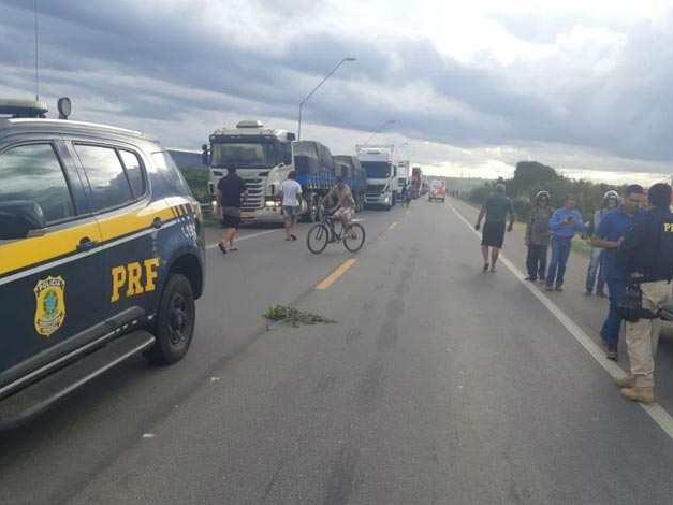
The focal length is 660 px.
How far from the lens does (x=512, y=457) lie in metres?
4.17

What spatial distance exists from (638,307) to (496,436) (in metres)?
1.90

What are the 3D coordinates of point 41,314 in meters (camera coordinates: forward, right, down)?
(3.88, -1.72, 0.36)

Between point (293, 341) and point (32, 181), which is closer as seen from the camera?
point (32, 181)

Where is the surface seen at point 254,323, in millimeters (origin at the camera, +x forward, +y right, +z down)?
(7693, -947, 829)

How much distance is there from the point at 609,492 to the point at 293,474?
1.81m

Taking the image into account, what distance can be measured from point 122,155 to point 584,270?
12.1 meters

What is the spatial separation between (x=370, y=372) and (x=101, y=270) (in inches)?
98.6

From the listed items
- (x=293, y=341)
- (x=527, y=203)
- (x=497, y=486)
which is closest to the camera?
(x=497, y=486)

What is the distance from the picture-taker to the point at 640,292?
18.2 feet

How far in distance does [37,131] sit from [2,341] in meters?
1.38

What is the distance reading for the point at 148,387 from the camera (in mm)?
5309

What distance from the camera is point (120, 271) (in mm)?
4865

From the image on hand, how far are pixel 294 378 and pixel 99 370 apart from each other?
5.76 ft

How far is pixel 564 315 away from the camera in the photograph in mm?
8978

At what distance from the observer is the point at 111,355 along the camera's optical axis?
4.70 metres

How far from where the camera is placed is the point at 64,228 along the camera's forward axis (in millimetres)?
4219

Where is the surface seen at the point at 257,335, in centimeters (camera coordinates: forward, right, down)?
(712, -85, 89)

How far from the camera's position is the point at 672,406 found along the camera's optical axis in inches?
209

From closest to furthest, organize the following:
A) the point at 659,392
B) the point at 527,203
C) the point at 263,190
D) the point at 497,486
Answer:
the point at 497,486
the point at 659,392
the point at 263,190
the point at 527,203

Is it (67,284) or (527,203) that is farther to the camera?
(527,203)

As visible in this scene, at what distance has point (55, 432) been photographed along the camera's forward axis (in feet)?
14.4

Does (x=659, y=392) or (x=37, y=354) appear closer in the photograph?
(x=37, y=354)
